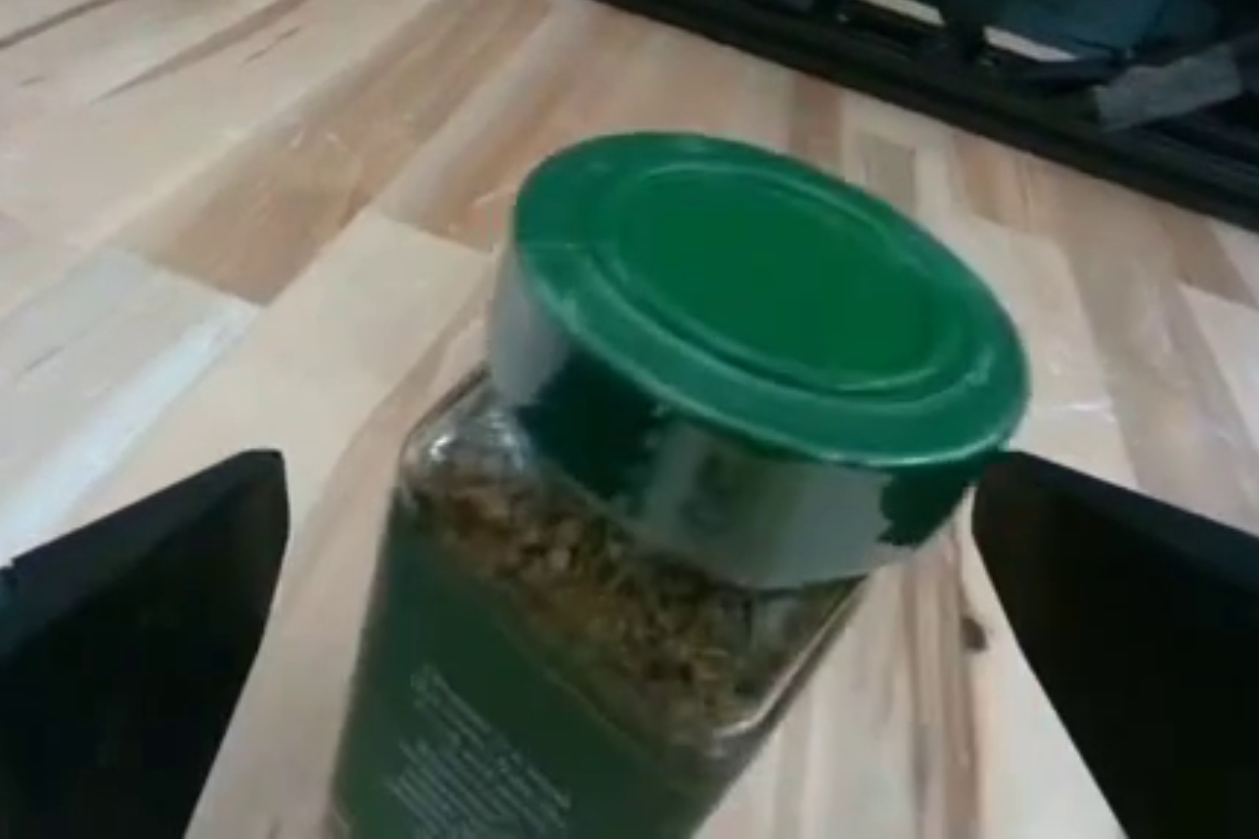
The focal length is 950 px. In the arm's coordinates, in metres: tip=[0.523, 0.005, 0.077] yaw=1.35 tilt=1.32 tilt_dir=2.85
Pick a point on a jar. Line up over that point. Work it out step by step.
Jar: pixel (720, 429)
Where the gripper would land: (471, 824)
Error right in the picture: about -0.003 m
Error up in the picture: about -0.026 m (measured in the arm's xy plane; from this camera angle, the point appears above the landing spot)
Picture right, in the arm's axes = (cos(yaw), sin(yaw)) = (cos(1.35), sin(1.35)) = (0.219, 0.976)
Picture up, in the arm's axes = (-sin(yaw), cos(yaw)) = (-0.976, 0.219)
Move = error right * picture right + error up * picture up = -0.003 * (0.219, 0.976) + (-0.026) * (-0.976, 0.219) = (0.025, -0.009) m
Goal = tip + move = (0.523, 0.005) + (0.025, -0.009) = (0.548, -0.004) m
Length of the move = sqrt(0.025^2 + (-0.009)^2) = 0.027 m
Lined up before the move (within 0.02 m)? 0.027 >= 0.02, so no
